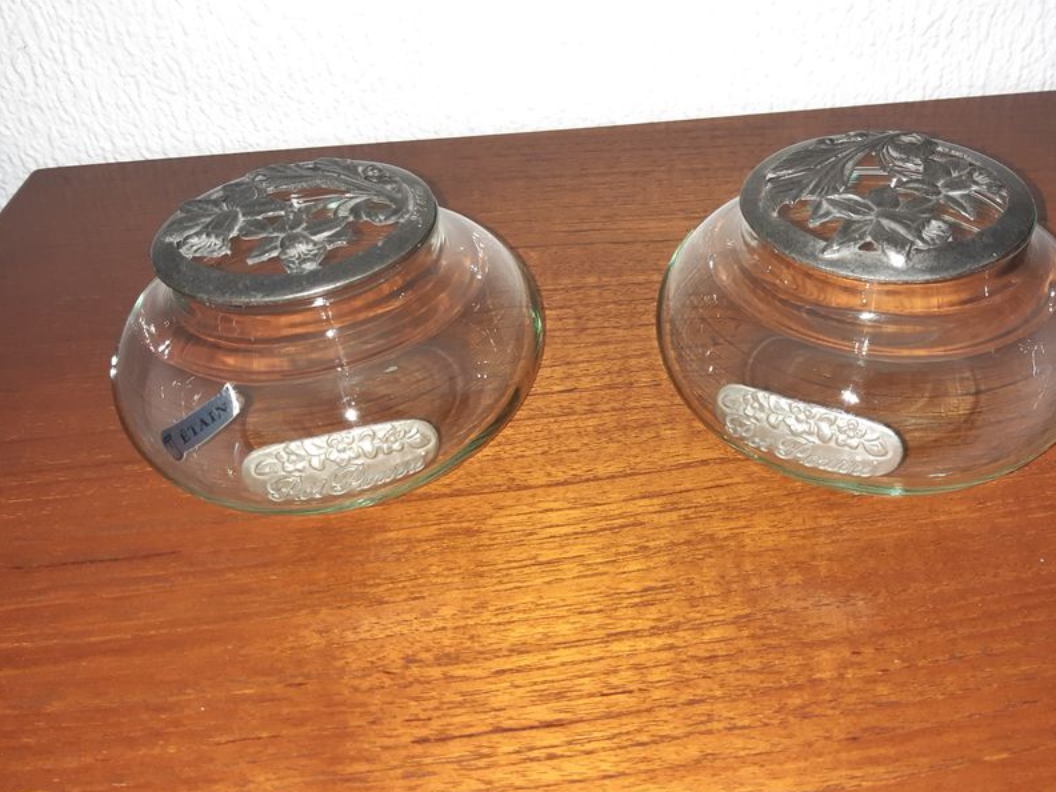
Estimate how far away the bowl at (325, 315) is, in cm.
26.1
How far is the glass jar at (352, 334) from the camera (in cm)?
26.1
